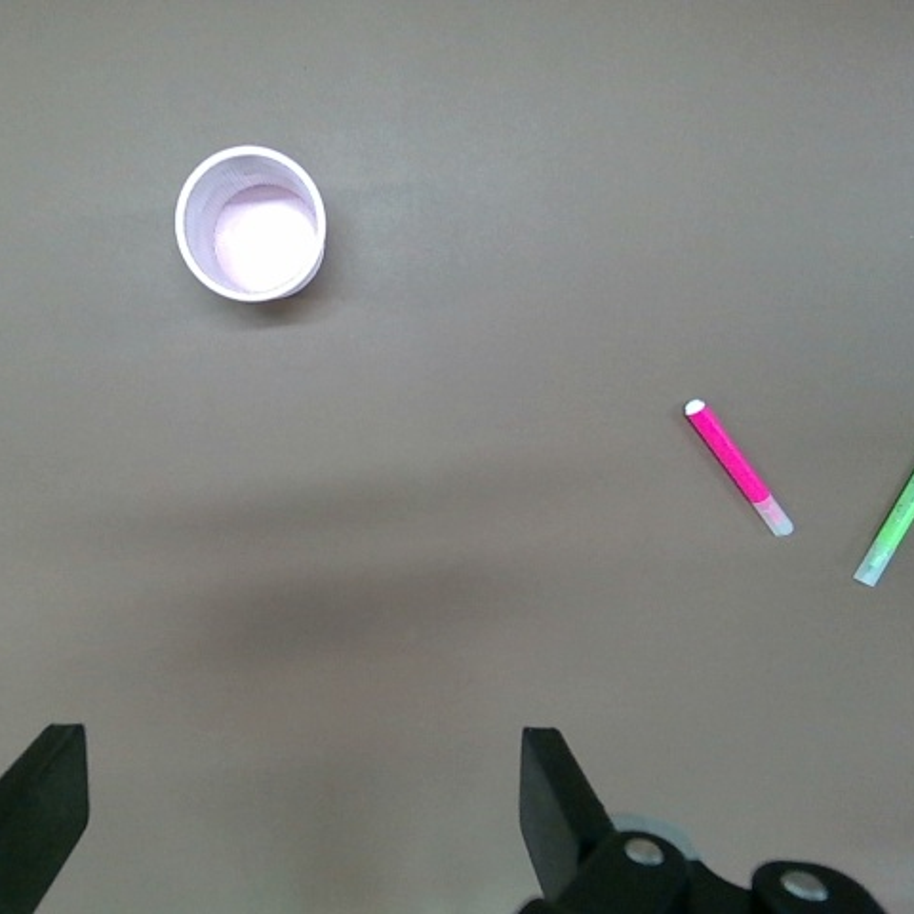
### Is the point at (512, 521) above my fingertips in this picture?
Yes.

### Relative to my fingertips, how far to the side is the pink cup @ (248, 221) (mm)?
It comes to 63 mm to the left.

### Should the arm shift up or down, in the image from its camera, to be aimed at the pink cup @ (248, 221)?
Go up to aim at the pink cup @ (248, 221).

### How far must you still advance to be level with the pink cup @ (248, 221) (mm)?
Something like 372 mm.

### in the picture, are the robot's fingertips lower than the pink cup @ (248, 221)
Yes.

